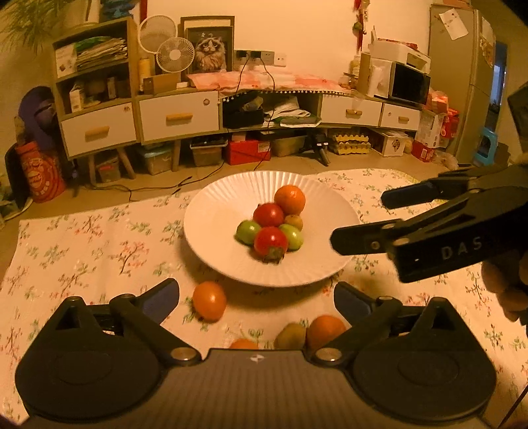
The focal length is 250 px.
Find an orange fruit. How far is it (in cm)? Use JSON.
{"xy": [210, 300], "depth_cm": 21.5}
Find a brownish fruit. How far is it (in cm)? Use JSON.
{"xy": [290, 336], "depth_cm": 19.4}
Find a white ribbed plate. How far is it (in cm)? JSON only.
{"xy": [214, 227], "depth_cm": 29.4}
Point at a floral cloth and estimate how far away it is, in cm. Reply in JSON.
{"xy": [82, 244], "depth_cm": 28.6}
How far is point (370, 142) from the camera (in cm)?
149.1
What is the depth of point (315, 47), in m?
1.19
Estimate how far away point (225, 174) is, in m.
1.17
